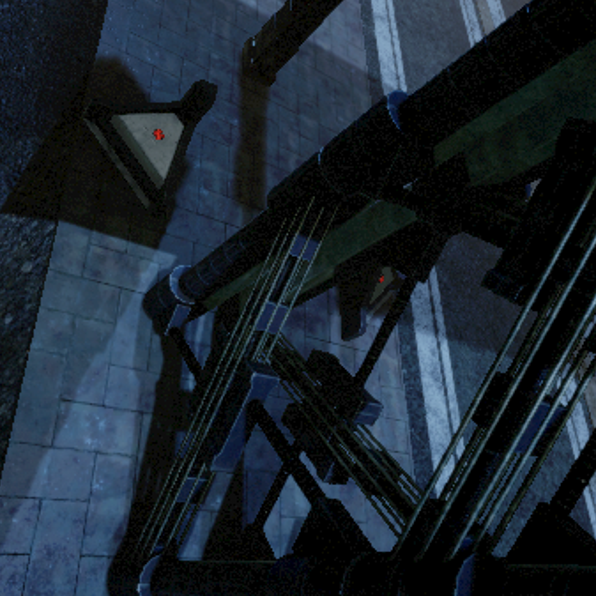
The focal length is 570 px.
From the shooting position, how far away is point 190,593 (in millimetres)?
4118

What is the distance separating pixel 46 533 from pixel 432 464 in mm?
5013

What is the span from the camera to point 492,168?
3.83 m

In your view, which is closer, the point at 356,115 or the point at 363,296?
the point at 363,296

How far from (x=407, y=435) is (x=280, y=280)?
4.41 m

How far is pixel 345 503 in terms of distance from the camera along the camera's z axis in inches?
272

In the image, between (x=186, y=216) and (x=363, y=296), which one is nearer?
(x=186, y=216)

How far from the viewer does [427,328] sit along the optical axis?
8973 millimetres

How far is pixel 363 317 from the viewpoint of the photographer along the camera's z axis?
7591mm

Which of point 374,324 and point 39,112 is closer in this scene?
point 39,112

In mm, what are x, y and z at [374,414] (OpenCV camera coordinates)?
(589, 907, 4771)

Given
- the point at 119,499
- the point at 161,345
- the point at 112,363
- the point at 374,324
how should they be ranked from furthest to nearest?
the point at 374,324 → the point at 161,345 → the point at 112,363 → the point at 119,499

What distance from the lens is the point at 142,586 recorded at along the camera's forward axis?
14.9 feet

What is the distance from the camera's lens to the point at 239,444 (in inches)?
169

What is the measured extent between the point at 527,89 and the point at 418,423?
5.76 meters

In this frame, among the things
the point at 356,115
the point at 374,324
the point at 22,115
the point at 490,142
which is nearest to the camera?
the point at 490,142

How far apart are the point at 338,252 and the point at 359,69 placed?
6835mm

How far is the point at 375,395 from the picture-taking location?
25.6 ft

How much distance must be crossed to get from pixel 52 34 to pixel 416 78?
7458mm

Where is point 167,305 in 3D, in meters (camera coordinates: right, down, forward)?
(-1.35, 0.05, 5.72)

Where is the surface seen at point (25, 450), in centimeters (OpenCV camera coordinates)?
(-239, 130, 493)

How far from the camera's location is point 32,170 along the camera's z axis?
6.30m

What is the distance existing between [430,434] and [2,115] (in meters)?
7.04
